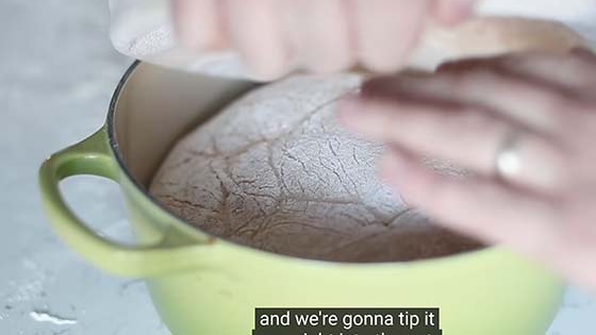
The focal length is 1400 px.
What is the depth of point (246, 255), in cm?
63.6
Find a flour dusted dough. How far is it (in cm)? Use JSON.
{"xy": [295, 180], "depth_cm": 75.9}
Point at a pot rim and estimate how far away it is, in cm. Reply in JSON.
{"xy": [233, 245], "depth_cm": 63.4}
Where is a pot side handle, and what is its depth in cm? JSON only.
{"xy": [90, 239], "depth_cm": 65.5}
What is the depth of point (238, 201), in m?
0.756
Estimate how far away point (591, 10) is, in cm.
70.9
